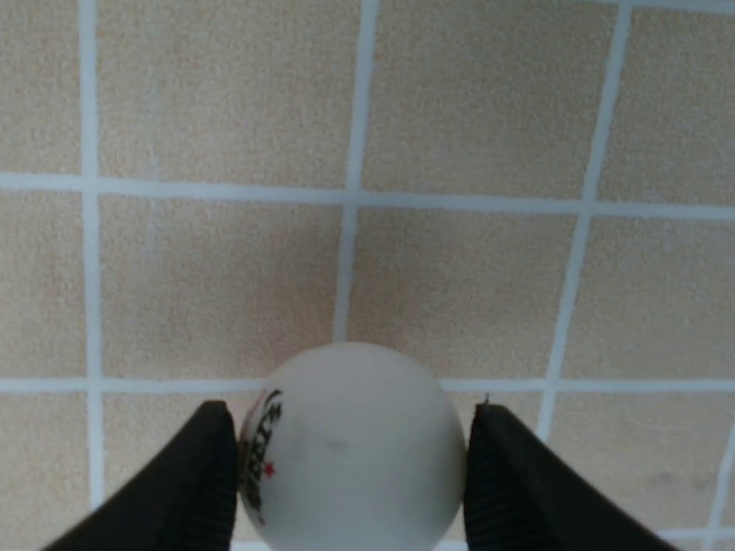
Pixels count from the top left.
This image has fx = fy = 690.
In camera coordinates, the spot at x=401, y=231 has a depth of 13.6 cm.
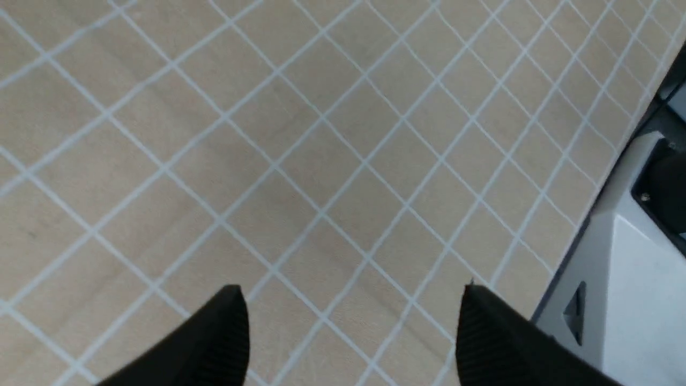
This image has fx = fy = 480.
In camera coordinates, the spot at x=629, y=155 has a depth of 42.8 cm.
